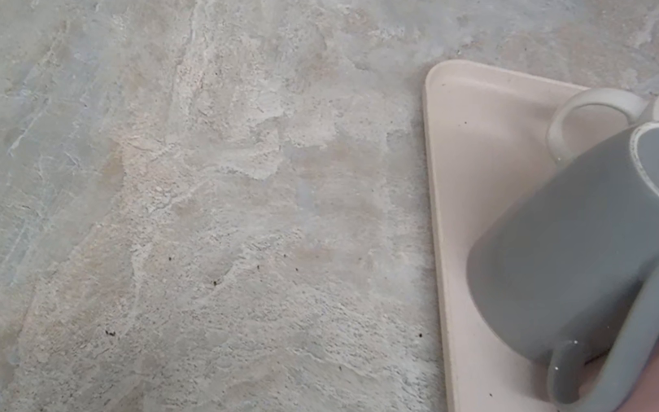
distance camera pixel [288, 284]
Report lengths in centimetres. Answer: 29.1
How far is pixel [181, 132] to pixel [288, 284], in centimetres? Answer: 11.2
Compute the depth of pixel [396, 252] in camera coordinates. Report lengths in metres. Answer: 0.324
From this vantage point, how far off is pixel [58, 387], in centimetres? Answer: 22.5
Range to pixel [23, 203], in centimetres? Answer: 26.7
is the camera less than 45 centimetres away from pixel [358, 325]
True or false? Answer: true
